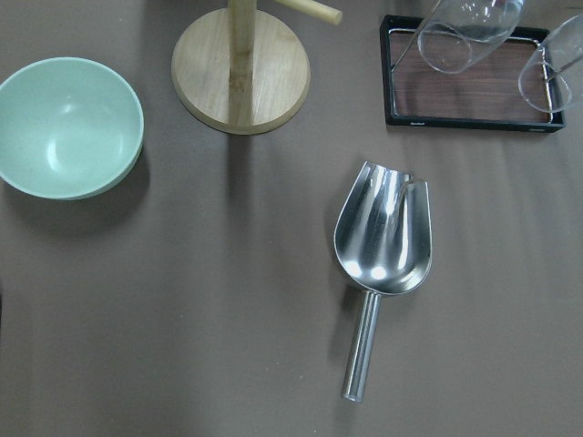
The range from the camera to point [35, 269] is 39.0 centimetres.
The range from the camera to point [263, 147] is 44.8 centimetres.
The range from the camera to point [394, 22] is 49.4 centimetres.
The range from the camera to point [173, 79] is 44.8 centimetres.
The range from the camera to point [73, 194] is 35.6 centimetres.
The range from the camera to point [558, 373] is 43.1 centimetres.
